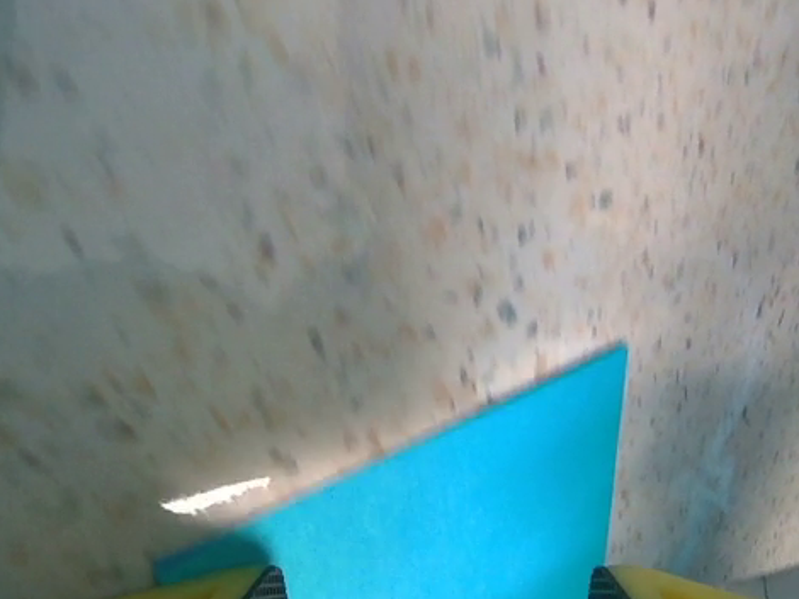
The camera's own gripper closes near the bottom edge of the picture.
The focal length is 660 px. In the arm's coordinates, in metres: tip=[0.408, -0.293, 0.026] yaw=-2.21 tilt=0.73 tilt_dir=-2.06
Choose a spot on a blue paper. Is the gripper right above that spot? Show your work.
Blue paper: pixel (437, 567)
Spot straight below the gripper: (370, 541)
Gap right in the image ~ 0.013 m
Gap up in the image ~ -0.013 m
Image right, in the arm's axes = (cos(yaw), sin(yaw)) = (cos(-2.21), sin(-2.21)) = (-0.597, -0.803)
Image up, in the arm's axes = (-sin(yaw), cos(yaw)) = (0.803, -0.597)
Move = gap right * image right + gap up * image up = 0.013 * (-0.597, -0.803) + (-0.013) * (0.803, -0.597) = (-0.018, -0.003) m
Target = tip + move = (0.408, -0.293) + (-0.018, -0.003) = (0.390, -0.296) m
Distance to move = sqrt((-0.018)**2 + (-0.003)**2) = 0.018 m
Lined up (within 0.02 m)? 0.018 < 0.02, so yes
